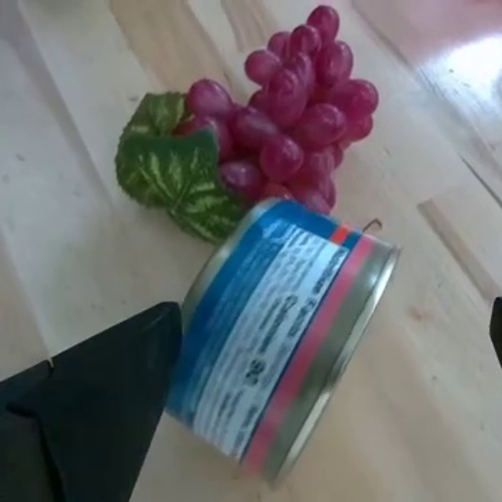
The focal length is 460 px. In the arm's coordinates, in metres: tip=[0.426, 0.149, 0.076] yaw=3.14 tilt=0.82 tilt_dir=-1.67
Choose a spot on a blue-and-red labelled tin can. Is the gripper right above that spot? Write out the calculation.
Blue-and-red labelled tin can: pixel (283, 297)
Spot straight below the gripper: (347, 326)
Gap right in the image: about -0.016 m
Gap up in the image: about 0.007 m
Image right, in the arm's axes = (cos(yaw), sin(yaw)) = (cos(3.14), sin(3.14)) = (-1.000, 0.002)
Image up, in the arm's axes = (-sin(yaw), cos(yaw)) = (-0.002, -1.000)
Move = gap right * image right + gap up * image up = -0.016 * (-1.000, 0.002) + 0.007 * (-0.002, -1.000) = (0.016, -0.007) m
Target = tip + move = (0.426, 0.149) + (0.016, -0.007) = (0.442, 0.142) m
Length of the move = sqrt(0.016^2 + (-0.007)^2) = 0.017 m
Lined up (within 0.02 m)? 0.017 < 0.02, so yes
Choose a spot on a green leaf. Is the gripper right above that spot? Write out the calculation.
Green leaf: pixel (159, 113)
Spot straight below the gripper: (347, 326)
Gap right in the image: about -0.064 m
Gap up in the image: about 0.096 m
Image right, in the arm's axes = (cos(yaw), sin(yaw)) = (cos(3.14), sin(3.14)) = (-1.000, 0.002)
Image up, in the arm's axes = (-sin(yaw), cos(yaw)) = (-0.002, -1.000)
Move = gap right * image right + gap up * image up = -0.064 * (-1.000, 0.002) + 0.096 * (-0.002, -1.000) = (0.064, -0.096) m
Target = tip + move = (0.426, 0.149) + (0.064, -0.096) = (0.490, 0.053) m
Length of the move = sqrt(0.064^2 + (-0.096)^2) = 0.115 m
Lined up (within 0.02 m)? 0.115 >= 0.02, so no
